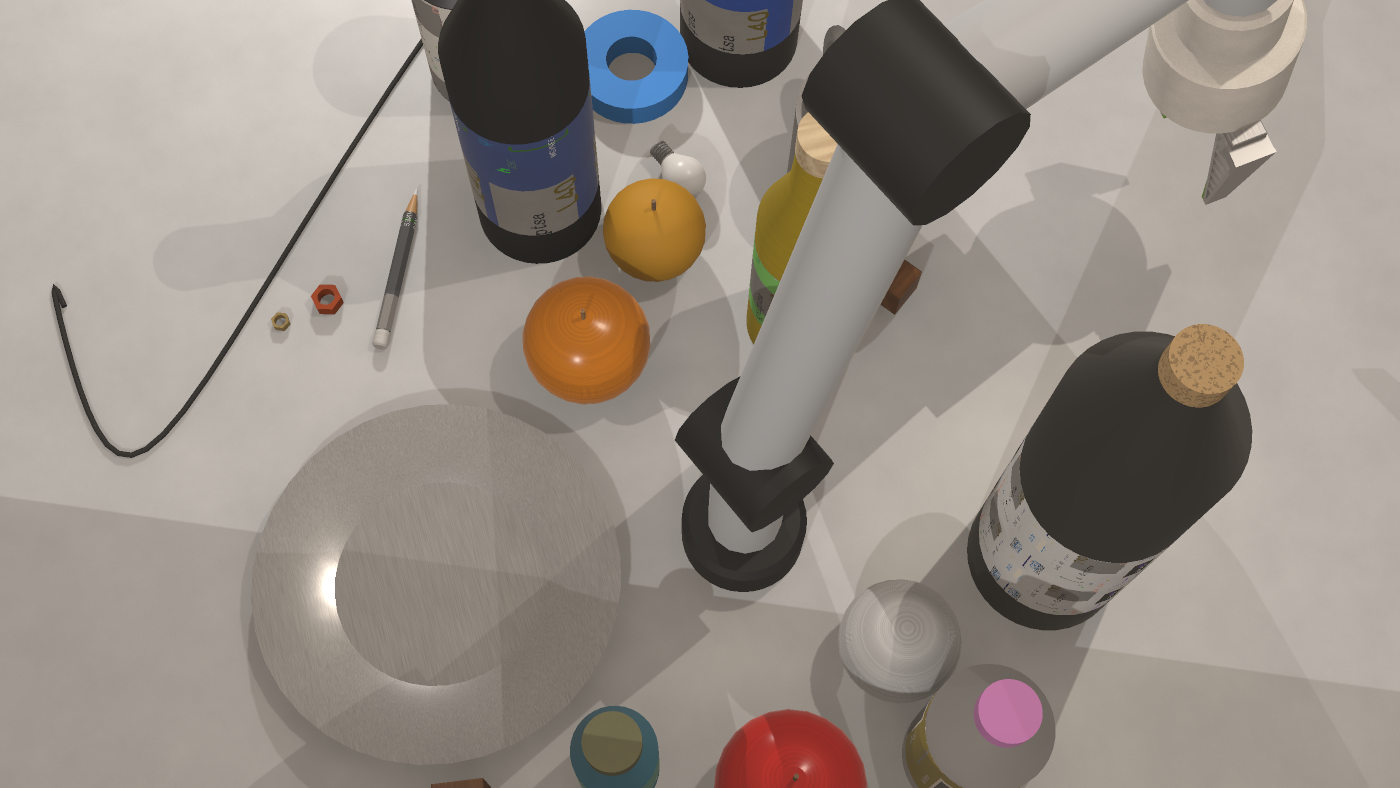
the bottle @ (615, 750) z-depth - 81.1cm
the pencil @ (396, 275) z-depth - 99.4cm
point (505, 446) z-depth - 95.4cm
